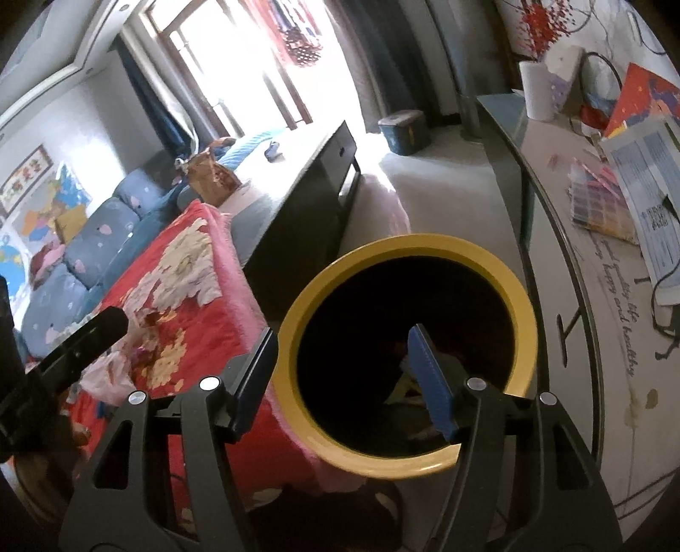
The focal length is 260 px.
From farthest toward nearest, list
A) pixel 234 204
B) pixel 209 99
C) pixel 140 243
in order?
pixel 209 99
pixel 140 243
pixel 234 204

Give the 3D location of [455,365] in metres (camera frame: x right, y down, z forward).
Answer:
(0.041, 0.034, 0.082)

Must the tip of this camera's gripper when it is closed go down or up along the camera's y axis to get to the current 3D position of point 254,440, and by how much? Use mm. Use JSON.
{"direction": "down", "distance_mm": 86}

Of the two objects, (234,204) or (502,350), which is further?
(234,204)

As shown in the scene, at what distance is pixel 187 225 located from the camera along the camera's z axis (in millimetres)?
557

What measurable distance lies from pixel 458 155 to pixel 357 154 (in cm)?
78.0

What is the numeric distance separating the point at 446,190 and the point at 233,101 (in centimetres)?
233.6

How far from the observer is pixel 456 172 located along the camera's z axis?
1.257 meters

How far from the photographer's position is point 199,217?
552mm

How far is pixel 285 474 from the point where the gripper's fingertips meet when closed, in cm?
11.9

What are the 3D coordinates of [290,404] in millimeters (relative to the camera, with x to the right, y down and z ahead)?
(-49, 131, 229)

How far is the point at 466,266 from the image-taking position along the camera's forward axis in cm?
27.0

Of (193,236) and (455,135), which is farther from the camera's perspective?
(455,135)

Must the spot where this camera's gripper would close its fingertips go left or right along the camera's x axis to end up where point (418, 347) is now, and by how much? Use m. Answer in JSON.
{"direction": "right", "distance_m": 0.031}

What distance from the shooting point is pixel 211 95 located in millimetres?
2070

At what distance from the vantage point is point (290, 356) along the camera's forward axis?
0.906 ft

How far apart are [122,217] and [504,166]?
10.208 feet

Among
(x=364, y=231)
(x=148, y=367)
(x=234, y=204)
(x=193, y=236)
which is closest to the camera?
(x=148, y=367)

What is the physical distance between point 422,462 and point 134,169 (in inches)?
143.70

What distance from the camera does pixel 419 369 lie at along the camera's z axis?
94mm

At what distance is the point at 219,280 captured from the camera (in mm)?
329

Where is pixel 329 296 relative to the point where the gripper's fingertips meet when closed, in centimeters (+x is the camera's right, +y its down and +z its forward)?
(-1.4, -0.4, 20.0)

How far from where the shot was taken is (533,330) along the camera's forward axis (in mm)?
176

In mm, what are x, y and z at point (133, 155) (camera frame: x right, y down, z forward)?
(-2589, -1446, 2287)

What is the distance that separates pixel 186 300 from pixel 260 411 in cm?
22.5

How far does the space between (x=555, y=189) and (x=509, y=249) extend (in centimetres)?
51.6

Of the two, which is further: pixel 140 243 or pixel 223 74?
pixel 223 74
